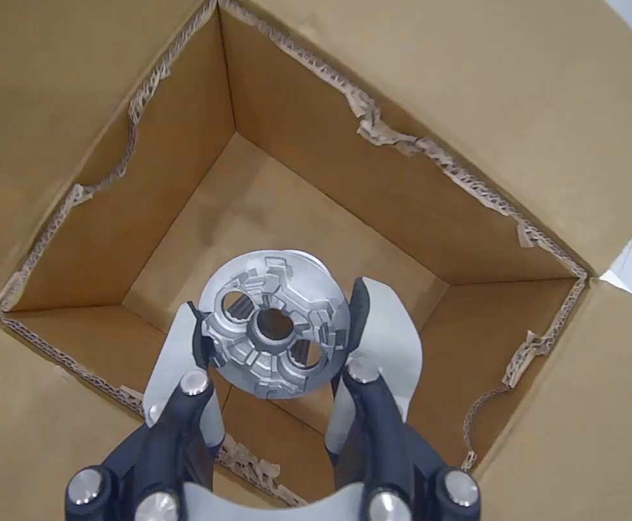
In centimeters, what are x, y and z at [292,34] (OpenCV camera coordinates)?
(-1.4, -13.1, 18.8)

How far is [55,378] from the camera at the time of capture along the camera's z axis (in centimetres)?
14.9

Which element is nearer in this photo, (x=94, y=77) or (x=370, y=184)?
(x=94, y=77)

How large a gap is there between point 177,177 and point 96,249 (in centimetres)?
9.2

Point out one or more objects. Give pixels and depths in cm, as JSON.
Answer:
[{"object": "round grey metal hub", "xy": [272, 336], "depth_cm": 11.2}]

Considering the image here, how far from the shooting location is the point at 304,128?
0.851ft

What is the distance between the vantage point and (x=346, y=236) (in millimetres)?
350

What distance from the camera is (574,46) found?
19.3cm

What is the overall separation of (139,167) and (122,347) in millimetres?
133

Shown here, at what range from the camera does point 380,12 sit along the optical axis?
0.619ft

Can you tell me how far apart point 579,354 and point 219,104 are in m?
0.32

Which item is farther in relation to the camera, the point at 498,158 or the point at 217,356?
the point at 498,158

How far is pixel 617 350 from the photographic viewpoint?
0.20 meters

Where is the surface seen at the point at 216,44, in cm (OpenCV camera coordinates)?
(-6.7, -14.3, 21.0)

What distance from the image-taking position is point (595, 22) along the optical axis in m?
0.19

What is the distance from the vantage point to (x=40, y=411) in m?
0.14

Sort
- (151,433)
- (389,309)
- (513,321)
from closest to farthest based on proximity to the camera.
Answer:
(151,433) → (389,309) → (513,321)

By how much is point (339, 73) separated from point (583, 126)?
0.15 metres
